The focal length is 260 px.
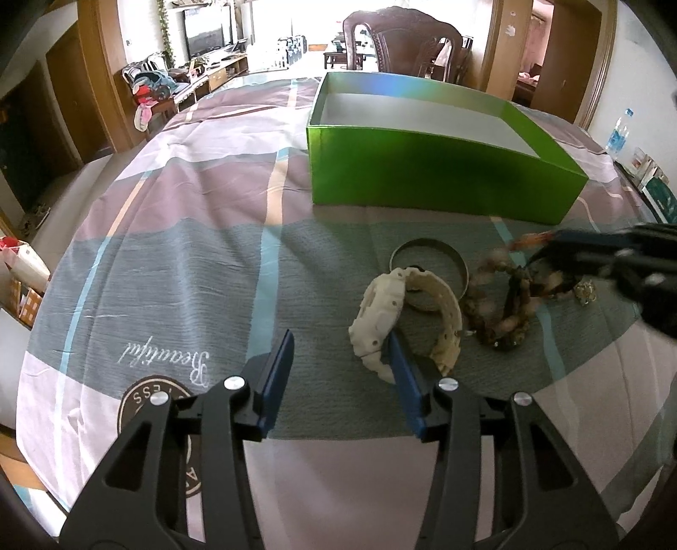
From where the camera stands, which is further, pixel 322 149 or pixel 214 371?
pixel 322 149

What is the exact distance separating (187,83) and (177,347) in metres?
3.36

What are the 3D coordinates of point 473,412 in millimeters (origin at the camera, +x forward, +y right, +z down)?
(60, 39, 42)

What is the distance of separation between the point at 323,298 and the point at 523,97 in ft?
16.36

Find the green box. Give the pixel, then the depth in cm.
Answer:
(440,182), 19.1 cm

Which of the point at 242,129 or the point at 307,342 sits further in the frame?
the point at 242,129

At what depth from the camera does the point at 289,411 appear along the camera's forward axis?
12.4 cm

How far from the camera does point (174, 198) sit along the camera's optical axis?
0.715 feet

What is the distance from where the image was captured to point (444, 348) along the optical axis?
5.08 inches

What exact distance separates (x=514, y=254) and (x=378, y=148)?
0.15 metres

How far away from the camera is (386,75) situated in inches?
10.78

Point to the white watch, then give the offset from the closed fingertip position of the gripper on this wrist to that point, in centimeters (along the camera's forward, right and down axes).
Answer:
[377,315], offset (-1.1, 1.8, -1.3)

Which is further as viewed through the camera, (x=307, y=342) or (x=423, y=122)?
(x=423, y=122)

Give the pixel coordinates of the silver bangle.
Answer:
[464,273]

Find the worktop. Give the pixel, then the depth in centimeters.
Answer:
[178, 262], 17.6 centimeters

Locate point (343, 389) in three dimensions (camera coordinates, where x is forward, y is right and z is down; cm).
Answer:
(13.3, 0.2, 6.6)

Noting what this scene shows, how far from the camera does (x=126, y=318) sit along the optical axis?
0.15 m

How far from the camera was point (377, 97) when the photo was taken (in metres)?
0.30

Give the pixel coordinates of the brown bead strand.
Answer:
(502, 309)

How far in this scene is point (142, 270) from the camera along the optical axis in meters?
0.18

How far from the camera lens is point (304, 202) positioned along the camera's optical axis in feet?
0.72
